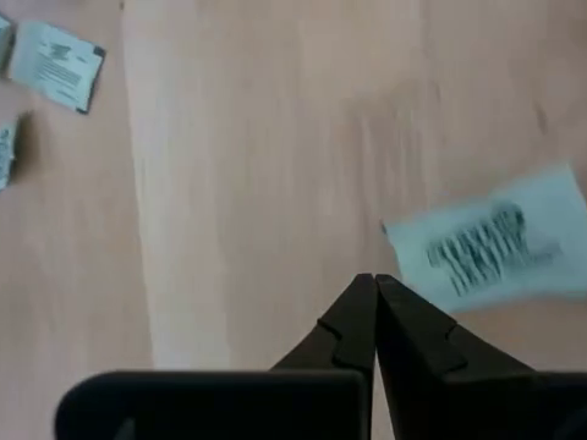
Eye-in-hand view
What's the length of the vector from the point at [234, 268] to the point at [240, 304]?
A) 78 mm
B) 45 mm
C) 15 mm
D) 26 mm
C) 15 mm
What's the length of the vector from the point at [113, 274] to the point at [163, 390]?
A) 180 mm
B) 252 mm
A) 180 mm
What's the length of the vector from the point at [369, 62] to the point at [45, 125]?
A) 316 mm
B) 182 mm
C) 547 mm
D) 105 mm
B) 182 mm
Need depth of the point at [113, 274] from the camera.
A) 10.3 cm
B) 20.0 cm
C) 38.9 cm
B) 20.0 cm
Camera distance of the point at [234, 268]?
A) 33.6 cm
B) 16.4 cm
B) 16.4 cm
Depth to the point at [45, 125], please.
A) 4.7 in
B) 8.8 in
B) 8.8 in
